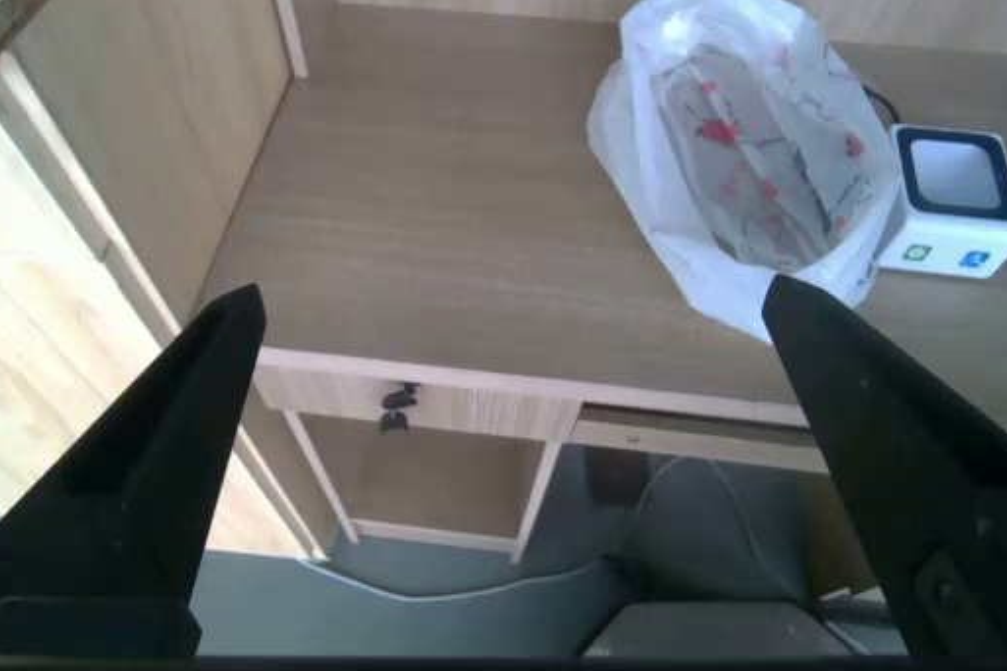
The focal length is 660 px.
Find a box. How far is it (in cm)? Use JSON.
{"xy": [954, 232], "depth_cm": 48.5}
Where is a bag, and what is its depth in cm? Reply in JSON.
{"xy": [741, 148], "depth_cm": 58.6}
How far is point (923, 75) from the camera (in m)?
0.664
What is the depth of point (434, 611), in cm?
100.5
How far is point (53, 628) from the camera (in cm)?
6.7
